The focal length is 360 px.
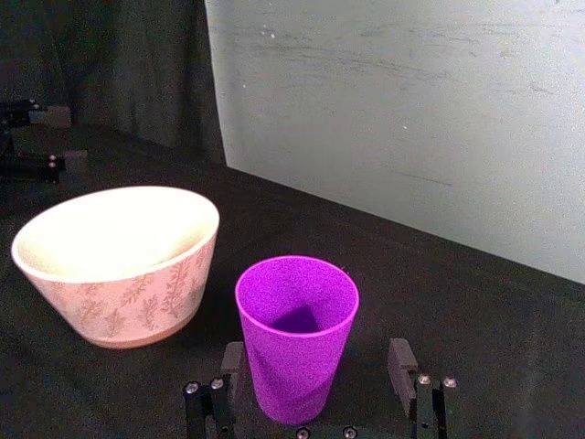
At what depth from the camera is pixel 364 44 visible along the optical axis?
67.5 centimetres

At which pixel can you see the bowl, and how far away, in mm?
(119, 261), 313 mm

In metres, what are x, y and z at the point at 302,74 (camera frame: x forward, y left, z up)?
(0.776, -0.022, 0.315)

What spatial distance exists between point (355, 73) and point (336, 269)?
0.600 metres

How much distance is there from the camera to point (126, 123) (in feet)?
2.783

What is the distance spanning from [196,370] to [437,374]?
0.564 ft

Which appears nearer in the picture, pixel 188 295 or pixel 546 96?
pixel 188 295

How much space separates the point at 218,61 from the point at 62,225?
74.4 centimetres

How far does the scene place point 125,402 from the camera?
0.742ft

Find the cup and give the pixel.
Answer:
[296,337]

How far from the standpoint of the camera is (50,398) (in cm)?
22.7

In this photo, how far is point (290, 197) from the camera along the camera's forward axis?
482mm

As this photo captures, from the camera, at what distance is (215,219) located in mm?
274

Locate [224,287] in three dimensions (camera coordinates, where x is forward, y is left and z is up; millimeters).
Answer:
(326, 61, -61)

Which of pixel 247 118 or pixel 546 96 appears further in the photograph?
pixel 247 118

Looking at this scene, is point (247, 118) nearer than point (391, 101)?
No

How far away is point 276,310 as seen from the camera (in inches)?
8.94

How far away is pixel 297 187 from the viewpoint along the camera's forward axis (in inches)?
35.38

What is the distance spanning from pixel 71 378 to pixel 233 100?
797mm
